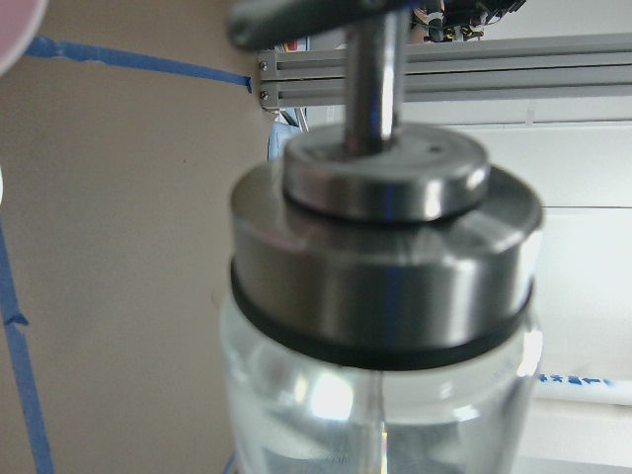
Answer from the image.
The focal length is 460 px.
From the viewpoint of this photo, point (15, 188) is 21.8 centimetres away.
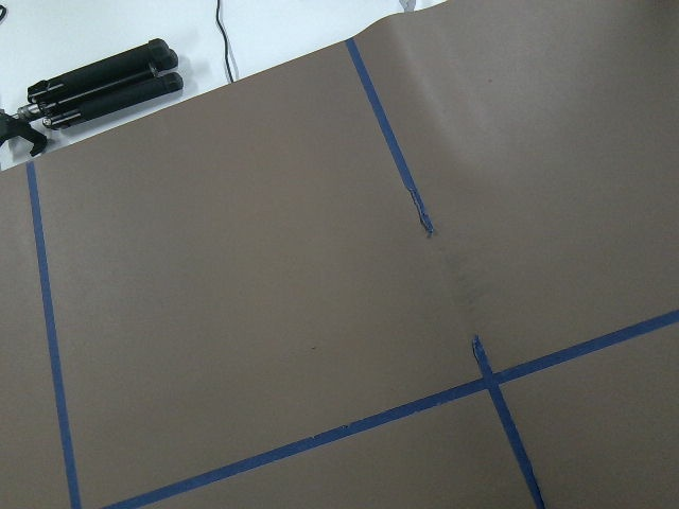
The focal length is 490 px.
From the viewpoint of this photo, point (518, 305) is 45.7 centimetres away.
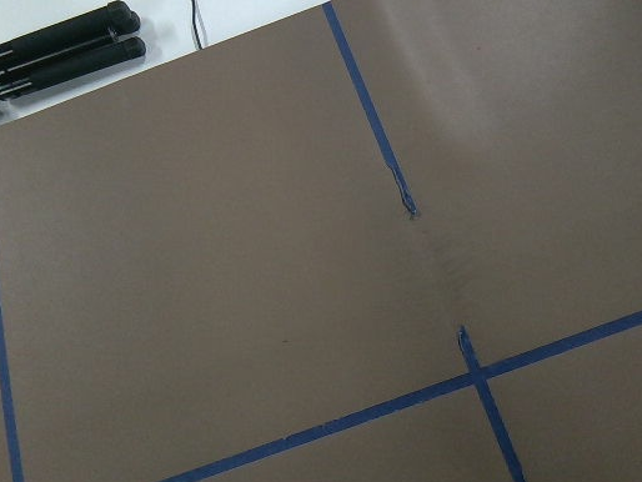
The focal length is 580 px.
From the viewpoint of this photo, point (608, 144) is 51.1 centimetres away.
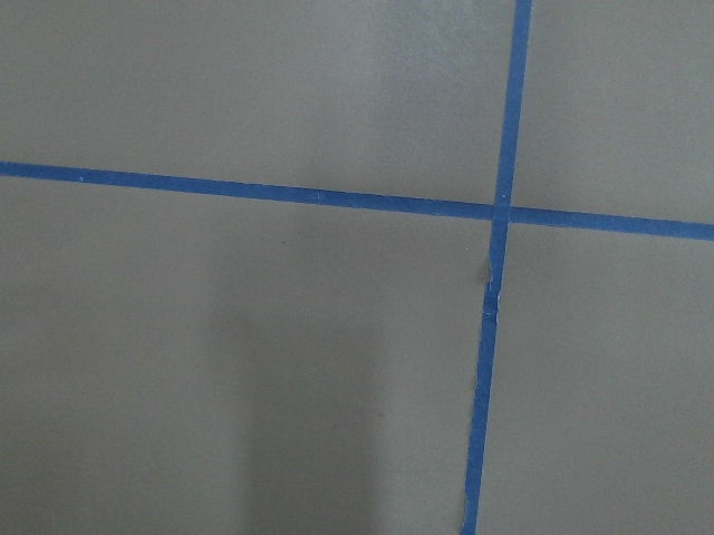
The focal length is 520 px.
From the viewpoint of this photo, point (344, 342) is 34.0 centimetres away.
